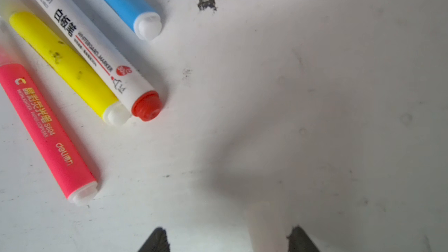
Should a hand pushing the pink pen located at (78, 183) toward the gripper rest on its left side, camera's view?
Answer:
yes
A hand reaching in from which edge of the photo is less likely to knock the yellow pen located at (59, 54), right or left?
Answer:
right
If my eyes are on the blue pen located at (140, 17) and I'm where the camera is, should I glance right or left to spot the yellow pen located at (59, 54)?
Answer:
left
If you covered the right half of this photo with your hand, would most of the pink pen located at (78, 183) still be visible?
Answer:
yes
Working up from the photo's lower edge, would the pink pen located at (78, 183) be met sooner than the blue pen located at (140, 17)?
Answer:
yes
